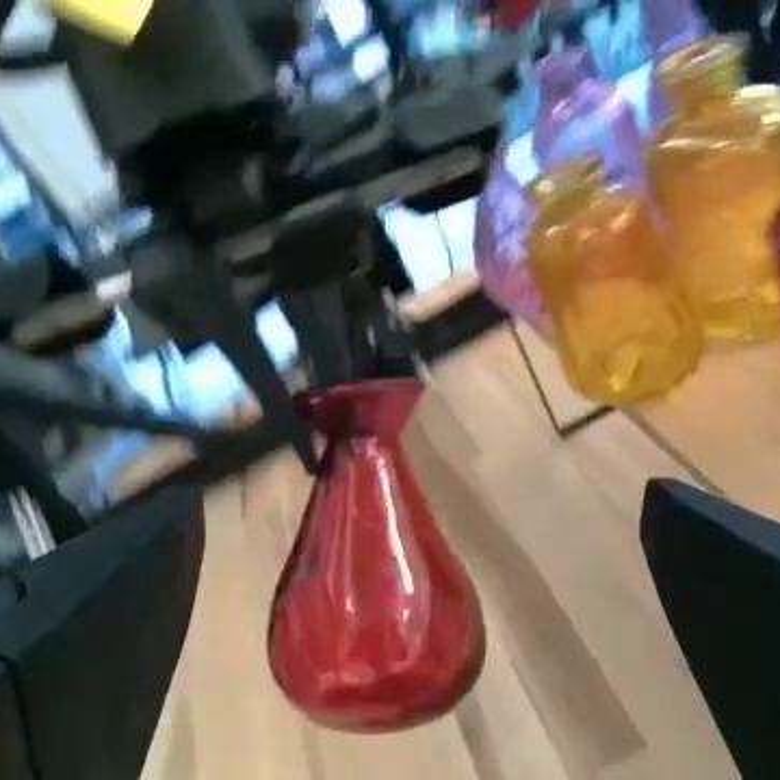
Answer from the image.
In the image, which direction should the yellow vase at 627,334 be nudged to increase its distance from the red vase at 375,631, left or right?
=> Right
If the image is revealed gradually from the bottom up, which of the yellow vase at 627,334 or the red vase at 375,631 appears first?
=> The red vase
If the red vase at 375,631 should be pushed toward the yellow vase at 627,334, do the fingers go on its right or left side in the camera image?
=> Left
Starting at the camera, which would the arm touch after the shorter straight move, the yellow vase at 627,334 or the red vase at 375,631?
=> The red vase
